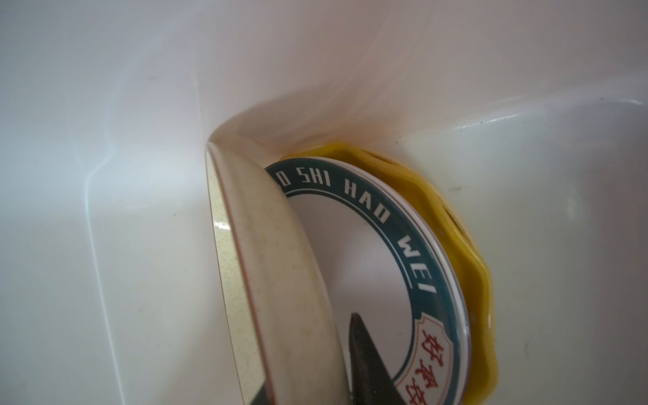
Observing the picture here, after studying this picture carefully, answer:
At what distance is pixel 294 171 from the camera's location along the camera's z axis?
0.429ft

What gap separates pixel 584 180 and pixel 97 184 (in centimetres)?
29.0

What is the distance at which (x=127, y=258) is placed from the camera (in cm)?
16.8

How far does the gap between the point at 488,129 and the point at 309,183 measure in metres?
0.107

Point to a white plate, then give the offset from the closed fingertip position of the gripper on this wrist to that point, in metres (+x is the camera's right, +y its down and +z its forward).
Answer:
(368, 252), offset (0.025, -0.021, 0.039)

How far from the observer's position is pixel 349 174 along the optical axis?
121mm

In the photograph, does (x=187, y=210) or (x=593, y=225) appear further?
(x=187, y=210)

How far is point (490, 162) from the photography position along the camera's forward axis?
13.3 cm

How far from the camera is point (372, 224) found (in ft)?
0.414

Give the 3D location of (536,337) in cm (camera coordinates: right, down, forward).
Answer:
(12.6, 7.7, 13.4)

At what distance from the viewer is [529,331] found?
0.135 metres

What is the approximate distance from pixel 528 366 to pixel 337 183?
15.6 cm

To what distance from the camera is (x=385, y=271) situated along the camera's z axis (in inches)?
5.16

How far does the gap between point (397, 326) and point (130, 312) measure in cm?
18.8

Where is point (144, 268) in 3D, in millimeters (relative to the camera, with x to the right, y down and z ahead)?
(-137, 50, 173)

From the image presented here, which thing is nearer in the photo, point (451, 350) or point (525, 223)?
point (451, 350)

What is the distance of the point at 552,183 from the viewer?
0.399 ft

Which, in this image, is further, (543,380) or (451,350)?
(543,380)

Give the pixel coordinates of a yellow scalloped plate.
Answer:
(469, 258)
